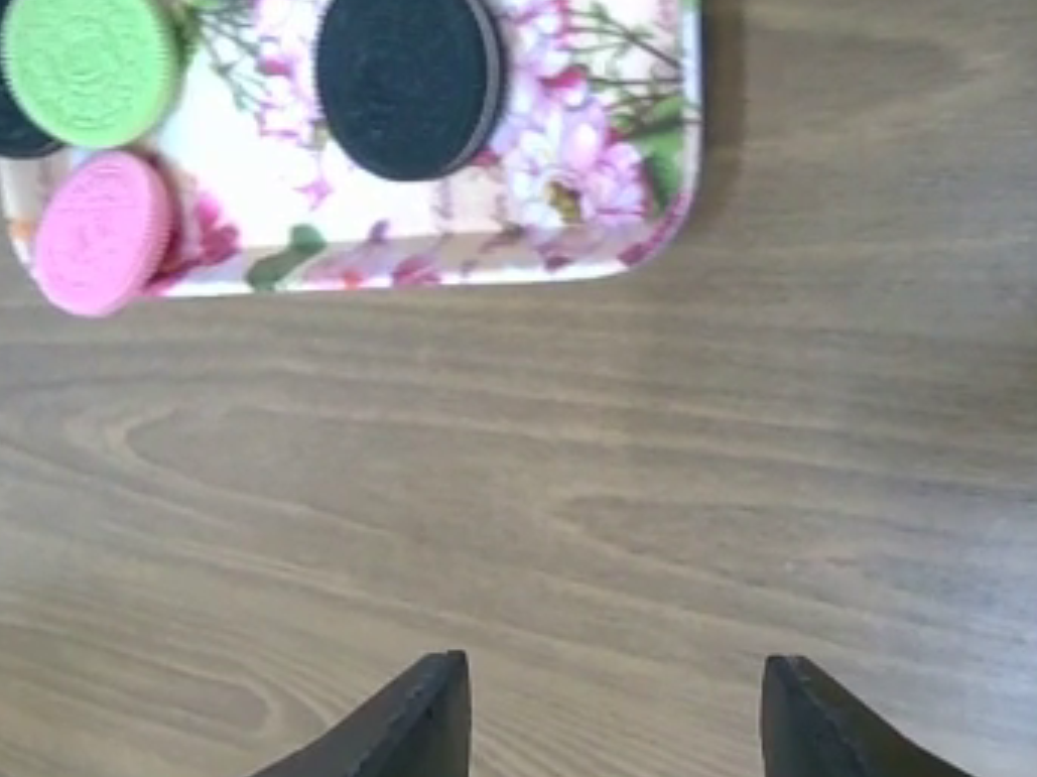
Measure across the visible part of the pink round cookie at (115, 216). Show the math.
Physical size ≈ 4.4 cm
Edges: (58, 303), (151, 164)
Apparent size = √((151 − 58)² + (303 − 164)²) = 167 px
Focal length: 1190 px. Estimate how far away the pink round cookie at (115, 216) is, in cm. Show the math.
Depth = focal length × physical size / apparent size = 1190 × 4.4 / 167 = 31.4 cm
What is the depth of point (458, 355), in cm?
28.2
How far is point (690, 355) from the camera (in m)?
0.251
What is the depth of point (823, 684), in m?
0.126
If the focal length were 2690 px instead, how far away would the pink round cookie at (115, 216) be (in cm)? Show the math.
Depth = focal length × physical size / apparent size = 2690 × 4.4 / 167 = 70.9 cm
